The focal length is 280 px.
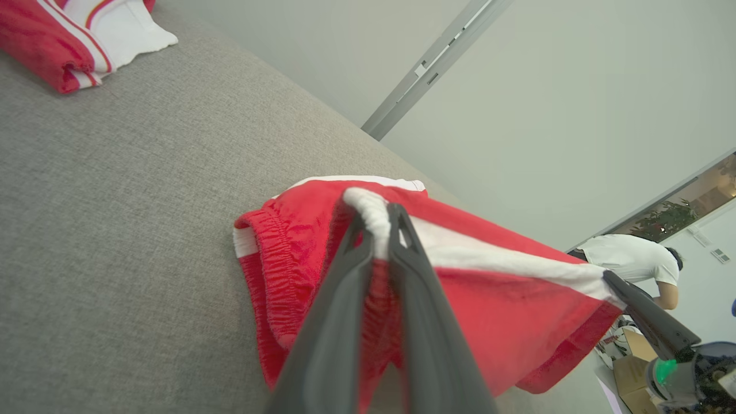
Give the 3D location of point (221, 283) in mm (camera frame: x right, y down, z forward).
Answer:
(-86, 51, 163)

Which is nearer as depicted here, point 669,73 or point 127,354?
point 127,354

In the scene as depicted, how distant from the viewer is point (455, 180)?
0.94 metres

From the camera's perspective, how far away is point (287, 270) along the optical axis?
0.553 feet

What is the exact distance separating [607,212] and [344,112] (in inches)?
42.52

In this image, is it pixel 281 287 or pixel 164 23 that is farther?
pixel 164 23

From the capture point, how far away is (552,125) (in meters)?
0.83

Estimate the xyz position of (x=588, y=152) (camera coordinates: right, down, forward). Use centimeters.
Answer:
(71.6, -14.6, 89.3)

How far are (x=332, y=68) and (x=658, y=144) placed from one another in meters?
1.08

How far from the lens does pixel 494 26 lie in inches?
26.12

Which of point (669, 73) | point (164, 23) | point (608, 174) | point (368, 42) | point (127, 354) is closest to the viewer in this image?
point (127, 354)

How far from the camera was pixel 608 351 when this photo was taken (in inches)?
81.42

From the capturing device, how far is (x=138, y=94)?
0.20 metres

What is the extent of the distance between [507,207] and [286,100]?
931 millimetres

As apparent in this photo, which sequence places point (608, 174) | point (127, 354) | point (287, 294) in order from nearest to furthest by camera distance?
1. point (127, 354)
2. point (287, 294)
3. point (608, 174)

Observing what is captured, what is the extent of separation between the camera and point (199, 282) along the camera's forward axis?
0.509 ft

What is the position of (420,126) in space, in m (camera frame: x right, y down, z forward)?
(0.153, -0.205, 0.819)

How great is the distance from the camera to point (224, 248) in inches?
6.91

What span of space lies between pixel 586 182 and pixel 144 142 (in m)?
1.21

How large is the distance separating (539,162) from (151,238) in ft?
3.37

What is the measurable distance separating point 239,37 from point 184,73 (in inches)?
18.50

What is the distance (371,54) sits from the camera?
679 mm

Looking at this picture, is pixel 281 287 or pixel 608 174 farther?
pixel 608 174
